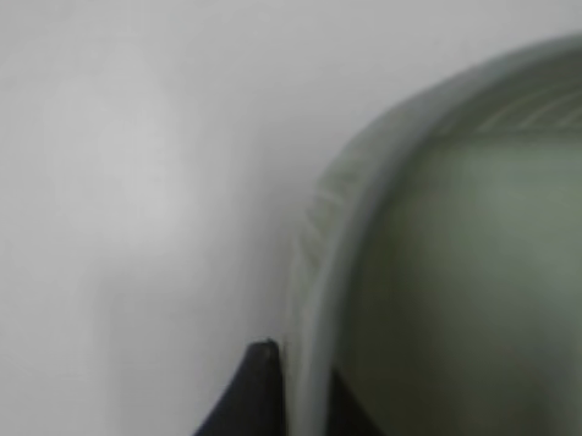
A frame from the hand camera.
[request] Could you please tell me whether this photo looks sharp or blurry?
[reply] The photo looks quite blurry.
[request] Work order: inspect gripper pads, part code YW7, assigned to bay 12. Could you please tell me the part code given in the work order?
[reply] The part code in the work order is YW7.
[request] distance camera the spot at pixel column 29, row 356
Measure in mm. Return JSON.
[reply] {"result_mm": 196}
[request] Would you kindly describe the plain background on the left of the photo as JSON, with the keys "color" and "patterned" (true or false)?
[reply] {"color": "light grey", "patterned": false}
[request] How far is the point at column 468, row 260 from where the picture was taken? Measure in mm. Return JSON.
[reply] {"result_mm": 178}
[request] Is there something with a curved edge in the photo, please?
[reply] Yes, there is something with a curved edge on the right side.
